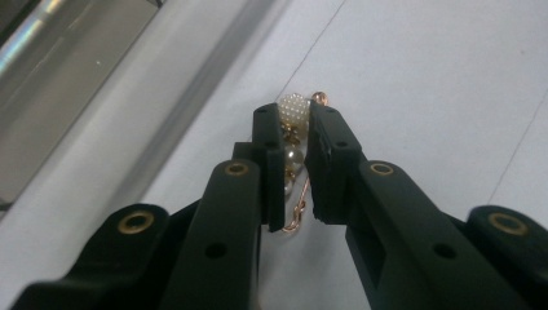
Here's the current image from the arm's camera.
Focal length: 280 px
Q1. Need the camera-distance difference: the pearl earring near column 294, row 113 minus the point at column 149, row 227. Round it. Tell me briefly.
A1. Around 4 cm, I think.

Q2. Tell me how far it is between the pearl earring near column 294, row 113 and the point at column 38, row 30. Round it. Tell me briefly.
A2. 12 cm

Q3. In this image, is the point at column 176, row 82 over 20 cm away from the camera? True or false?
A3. False.

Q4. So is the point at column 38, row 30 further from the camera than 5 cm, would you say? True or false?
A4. True.

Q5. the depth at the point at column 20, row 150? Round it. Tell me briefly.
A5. 11 cm from the camera.

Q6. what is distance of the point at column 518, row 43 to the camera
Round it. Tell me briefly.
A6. 12 cm from the camera.

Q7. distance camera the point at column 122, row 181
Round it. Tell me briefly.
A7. Looks like 11 cm.

